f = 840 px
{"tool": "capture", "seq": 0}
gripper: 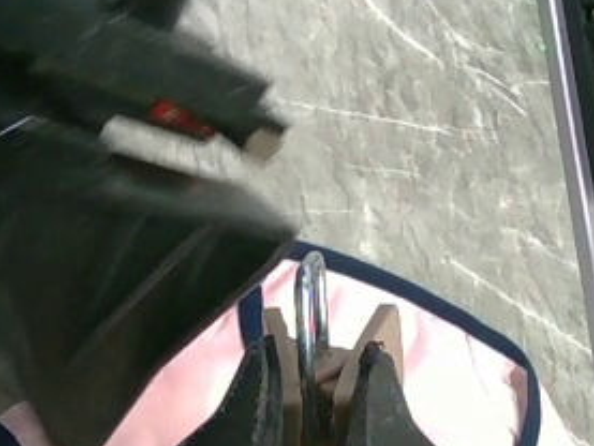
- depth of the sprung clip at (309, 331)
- 14.4 cm.
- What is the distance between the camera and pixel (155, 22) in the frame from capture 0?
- 15.5 cm.
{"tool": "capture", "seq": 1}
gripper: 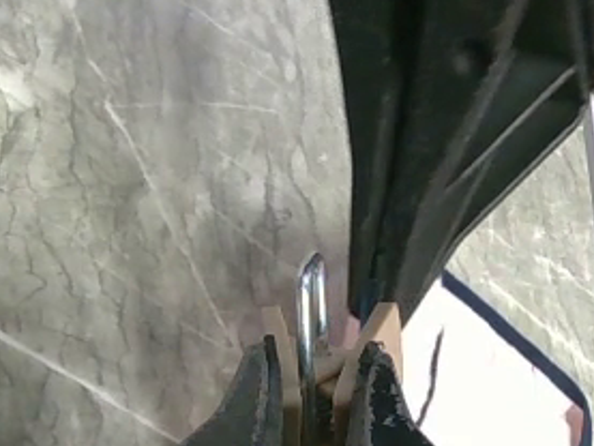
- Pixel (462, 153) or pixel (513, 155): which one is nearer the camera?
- Pixel (462, 153).
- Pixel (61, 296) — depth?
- 25.0 cm.
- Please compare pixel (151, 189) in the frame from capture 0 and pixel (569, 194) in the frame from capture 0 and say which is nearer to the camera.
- Pixel (151, 189) in the frame from capture 0.
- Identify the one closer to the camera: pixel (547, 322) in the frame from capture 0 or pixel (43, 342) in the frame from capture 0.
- Pixel (43, 342) in the frame from capture 0.
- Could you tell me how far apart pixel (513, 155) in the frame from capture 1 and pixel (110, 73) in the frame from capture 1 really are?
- 14.2 cm.
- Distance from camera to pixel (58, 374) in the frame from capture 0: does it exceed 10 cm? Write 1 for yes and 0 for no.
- 1
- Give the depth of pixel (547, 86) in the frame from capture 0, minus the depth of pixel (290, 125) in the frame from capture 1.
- 10.0 cm.
